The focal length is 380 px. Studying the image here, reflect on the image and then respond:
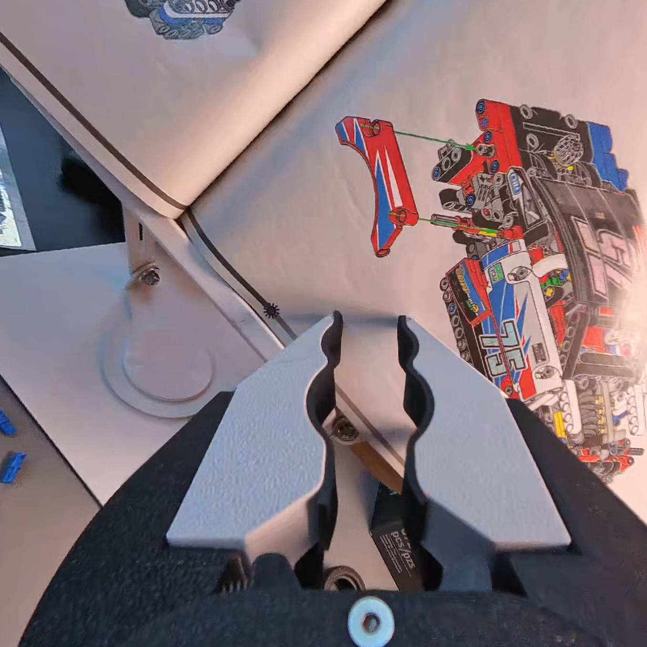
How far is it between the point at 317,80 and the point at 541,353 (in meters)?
0.133

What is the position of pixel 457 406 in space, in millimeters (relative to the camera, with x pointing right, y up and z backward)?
(32, -20, -86)

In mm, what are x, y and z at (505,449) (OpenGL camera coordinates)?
(38, -26, -73)

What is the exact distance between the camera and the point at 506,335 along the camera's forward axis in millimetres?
140

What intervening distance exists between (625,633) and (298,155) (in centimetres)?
15.5

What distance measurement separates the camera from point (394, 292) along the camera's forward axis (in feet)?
0.476

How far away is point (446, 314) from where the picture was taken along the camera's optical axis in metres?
0.143

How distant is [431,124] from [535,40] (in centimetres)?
4.4

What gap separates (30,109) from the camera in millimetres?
382

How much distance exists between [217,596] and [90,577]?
2.2 cm

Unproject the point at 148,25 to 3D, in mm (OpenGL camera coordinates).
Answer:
(-55, 97, -145)

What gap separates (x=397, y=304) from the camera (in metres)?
0.145

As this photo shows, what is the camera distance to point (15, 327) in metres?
0.269

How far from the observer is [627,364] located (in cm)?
13.5

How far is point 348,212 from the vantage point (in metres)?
0.146

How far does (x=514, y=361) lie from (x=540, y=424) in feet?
0.228

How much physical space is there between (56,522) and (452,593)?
0.819 feet

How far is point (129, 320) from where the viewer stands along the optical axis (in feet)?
1.031
